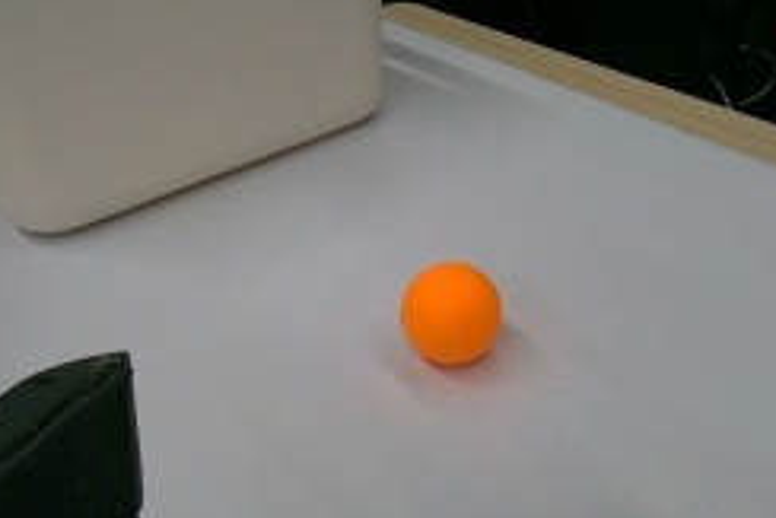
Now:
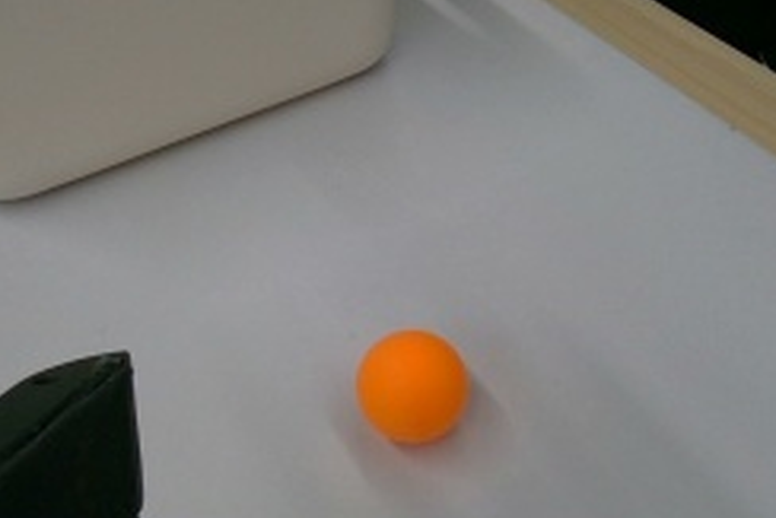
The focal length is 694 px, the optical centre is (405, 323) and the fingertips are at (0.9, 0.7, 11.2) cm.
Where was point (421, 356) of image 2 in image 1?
[459, 279]
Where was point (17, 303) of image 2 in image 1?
[70, 308]
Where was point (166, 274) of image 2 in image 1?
[204, 276]
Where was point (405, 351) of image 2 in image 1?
[447, 278]
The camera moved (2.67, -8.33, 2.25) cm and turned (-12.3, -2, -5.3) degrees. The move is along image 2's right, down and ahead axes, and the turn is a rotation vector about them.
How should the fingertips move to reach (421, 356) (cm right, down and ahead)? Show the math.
Same point in image 1: (459, 279)
Lens distortion: small
Without the rotation = (459, 279) rotated by (12.3, 2, 5.3) degrees = (497, 131)
Shift in y = 131 − 356 = -225 px
Pixels from centre = 131 − 323 = -192 px
Depth = (focal length × move down − pixels from centre × move ahead) / shift = (694 × (-8.33) − (-192) × 2.25) / (-225) = (-5781.02 − (-432)) / (-225) = -5349.02 / (-225) = 23.8 cm
Right of the camera = (x − centre x) × depth / focal length = (421 − 405) × 23.8 / 694 = 0.5 cm
Down from the camera = (y − centre y) × depth / focal length = (356 − 323) × 23.8 / 694 = 1.1 cm
From the fingertips = (right, down, depth) − fingertips = (0.5, 1.1, 23.8) − (0.9, 0.7, 11.2) = (-0.4, 0.4, 12.6) cm
Is that point where the fingertips would close? no
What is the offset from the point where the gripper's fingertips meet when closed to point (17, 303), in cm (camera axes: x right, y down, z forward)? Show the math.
Same point in image 1: (70, 308)
Lens distortion: small
Without the rotation = (70, 308) rotated by (12.3, 2, 5.3) degrees = (99, 127)
Shift in y = 127 − 303 = -176 px
Pixels from centre = 127 − 323 = -196 px
Depth = (focal length × move down − pixels from centre × move ahead) / shift = (694 × (-8.33) − (-196) × 2.25) / (-176) = (-5781.02 − (-441)) / (-176) = -5340.02 / (-176) = 30.3 cm
Right of the camera ≈ -17.1 cm
Down from the camera ≈ -0.9 cm
From the fingertips = (right, down, depth) − fingertips = (-17.1, -0.9, 30.3) − (0.9, 0.7, 11.2) = (-18.0, -1.6, 19.1) cm
Is that point where the fingertips would close? no
